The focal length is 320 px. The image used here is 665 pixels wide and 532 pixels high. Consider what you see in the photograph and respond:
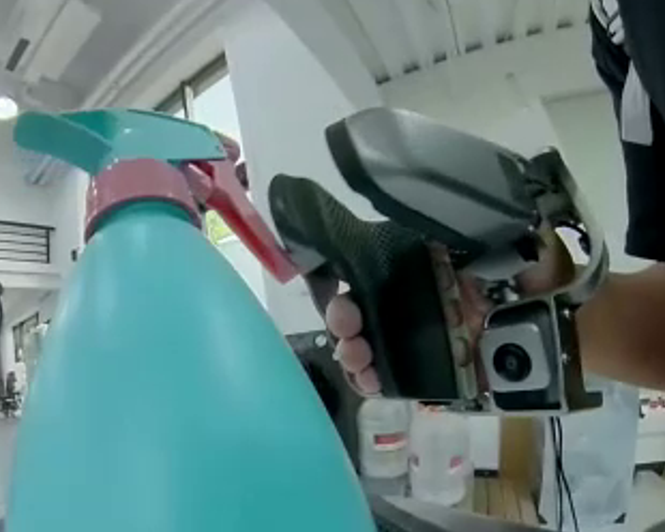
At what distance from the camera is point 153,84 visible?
4.11 metres

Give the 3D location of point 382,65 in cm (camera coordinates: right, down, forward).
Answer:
(44.8, -149.2, 246.1)

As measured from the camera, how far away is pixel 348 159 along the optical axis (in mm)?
90

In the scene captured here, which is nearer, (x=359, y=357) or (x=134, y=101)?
(x=359, y=357)

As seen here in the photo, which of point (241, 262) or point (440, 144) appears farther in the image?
point (241, 262)

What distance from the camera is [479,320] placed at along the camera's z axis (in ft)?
0.56

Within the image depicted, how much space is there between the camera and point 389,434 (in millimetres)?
1710

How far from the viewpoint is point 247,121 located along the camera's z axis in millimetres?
3252

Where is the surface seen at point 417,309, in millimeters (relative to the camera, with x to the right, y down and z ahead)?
(41, 20, 161)

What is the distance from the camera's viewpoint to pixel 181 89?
4.32 metres

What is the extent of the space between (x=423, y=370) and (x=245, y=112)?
362.8 centimetres

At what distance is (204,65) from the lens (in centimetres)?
419.3

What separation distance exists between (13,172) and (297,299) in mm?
5833

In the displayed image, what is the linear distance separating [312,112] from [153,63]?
2903 mm

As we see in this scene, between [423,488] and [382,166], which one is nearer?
[382,166]

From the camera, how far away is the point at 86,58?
373.9 centimetres

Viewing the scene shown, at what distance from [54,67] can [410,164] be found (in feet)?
18.92

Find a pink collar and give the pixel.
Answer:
(140, 189)
